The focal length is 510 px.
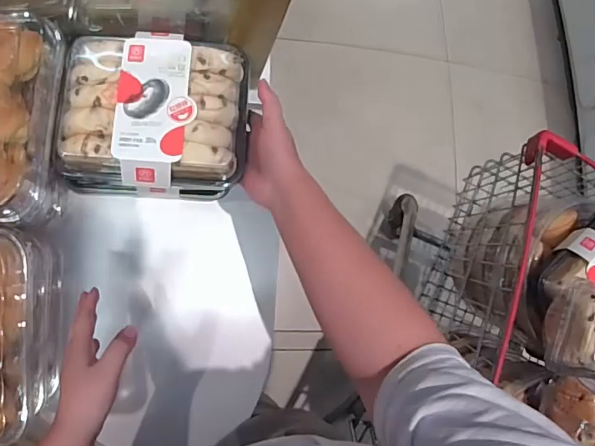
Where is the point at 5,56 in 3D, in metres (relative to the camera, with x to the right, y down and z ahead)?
(-0.268, -0.161, 0.405)

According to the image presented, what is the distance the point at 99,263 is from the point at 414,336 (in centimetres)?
41.2

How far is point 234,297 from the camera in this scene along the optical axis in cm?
65.6

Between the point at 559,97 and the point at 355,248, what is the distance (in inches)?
59.43

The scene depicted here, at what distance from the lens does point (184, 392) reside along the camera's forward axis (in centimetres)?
63.0

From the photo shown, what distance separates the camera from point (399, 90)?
1.455 m

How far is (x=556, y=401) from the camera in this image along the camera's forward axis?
532 millimetres

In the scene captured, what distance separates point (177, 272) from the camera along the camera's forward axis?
64.1cm

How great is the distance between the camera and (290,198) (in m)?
0.483

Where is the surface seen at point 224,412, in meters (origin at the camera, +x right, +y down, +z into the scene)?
(-0.092, 0.250, 0.638)

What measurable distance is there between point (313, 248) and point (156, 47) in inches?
10.06

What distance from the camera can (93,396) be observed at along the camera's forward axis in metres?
0.388

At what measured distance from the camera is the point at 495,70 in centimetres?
155.0

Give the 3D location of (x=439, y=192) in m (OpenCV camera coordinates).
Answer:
(0.414, -0.090, 1.450)

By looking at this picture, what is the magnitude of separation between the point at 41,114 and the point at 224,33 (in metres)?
0.243

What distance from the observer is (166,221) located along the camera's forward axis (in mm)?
642
